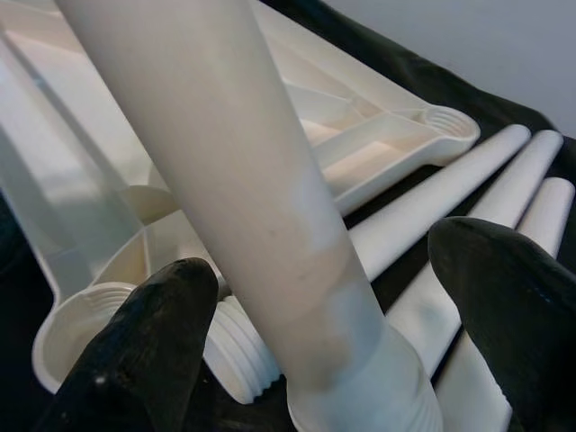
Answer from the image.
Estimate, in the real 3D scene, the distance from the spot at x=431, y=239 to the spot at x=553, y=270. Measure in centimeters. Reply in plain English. 3.5 cm
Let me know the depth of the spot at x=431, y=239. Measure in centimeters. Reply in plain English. Approximately 9.8 cm.
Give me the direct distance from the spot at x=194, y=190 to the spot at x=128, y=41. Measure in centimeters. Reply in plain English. Roughly 3.0 cm.
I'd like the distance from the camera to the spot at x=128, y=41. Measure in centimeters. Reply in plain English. The depth is 6.6 cm.
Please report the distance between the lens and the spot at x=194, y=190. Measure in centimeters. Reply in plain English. The spot at x=194, y=190 sits about 7.6 cm away.
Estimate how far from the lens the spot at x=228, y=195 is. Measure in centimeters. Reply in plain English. The spot at x=228, y=195 sits about 7.4 cm away.
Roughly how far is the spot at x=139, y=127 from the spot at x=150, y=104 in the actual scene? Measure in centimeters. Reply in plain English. I get 0.8 cm.
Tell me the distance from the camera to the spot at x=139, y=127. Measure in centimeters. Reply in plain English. 7.8 cm from the camera.
